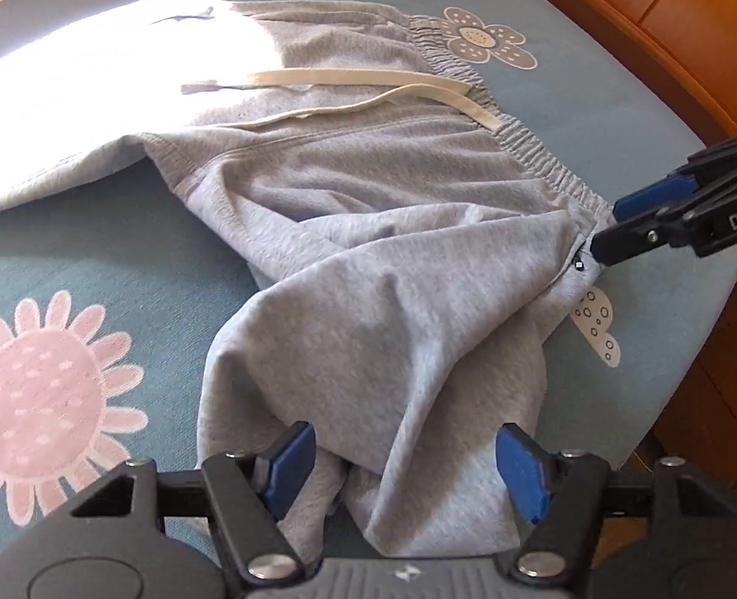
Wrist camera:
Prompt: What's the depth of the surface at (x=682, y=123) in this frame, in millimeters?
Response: It's 576 millimeters away.

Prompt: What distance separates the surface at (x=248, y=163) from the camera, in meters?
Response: Approximately 0.301 meters.

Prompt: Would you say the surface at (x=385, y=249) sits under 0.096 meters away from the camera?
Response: No.

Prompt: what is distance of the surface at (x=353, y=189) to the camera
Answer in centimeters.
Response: That's 31.9 centimeters.

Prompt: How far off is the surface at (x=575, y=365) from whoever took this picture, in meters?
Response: The depth is 0.316 meters.

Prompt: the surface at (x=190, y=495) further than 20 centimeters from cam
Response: No.

